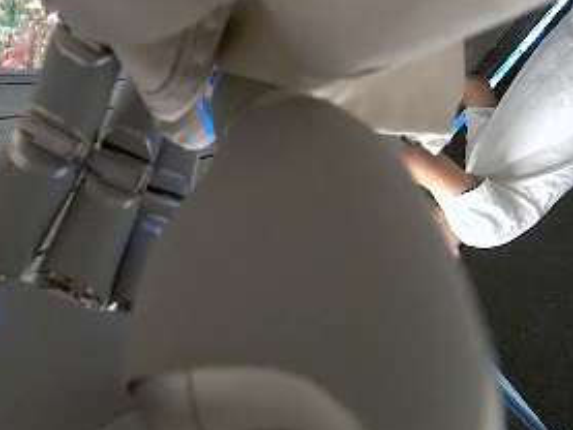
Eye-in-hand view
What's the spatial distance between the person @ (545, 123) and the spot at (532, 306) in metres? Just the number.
0.84

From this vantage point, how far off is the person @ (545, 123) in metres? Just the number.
1.34

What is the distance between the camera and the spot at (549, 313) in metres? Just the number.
1.92

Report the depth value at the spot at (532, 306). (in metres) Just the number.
1.94

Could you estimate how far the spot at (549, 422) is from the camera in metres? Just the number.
1.99

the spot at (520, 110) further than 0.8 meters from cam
Yes.

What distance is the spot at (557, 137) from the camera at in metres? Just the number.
1.34

